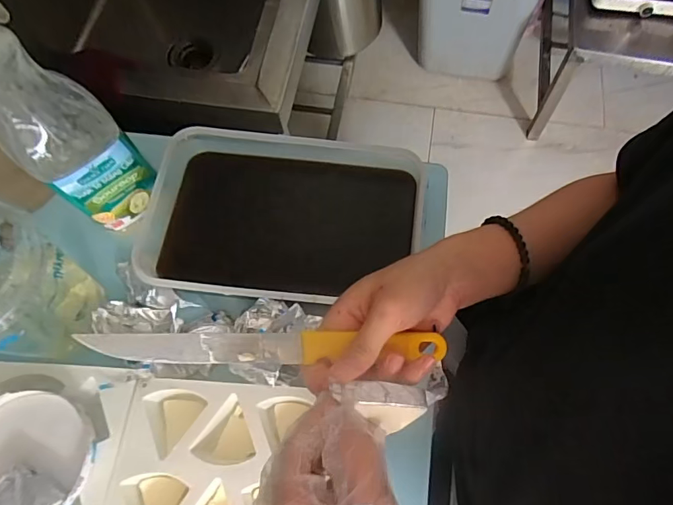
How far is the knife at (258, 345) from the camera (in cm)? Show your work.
Opposite edges: (82, 345), (446, 349)
Physical size across the view ≈ 21.9 cm
Apparent size = √((446 − 82)² + (349 − 345)²) = 364 px
Focal length ≈ 460 px
Distance = focal length × physical size / apparent size = 460 × 21.9 / 364 = 27.7 cm
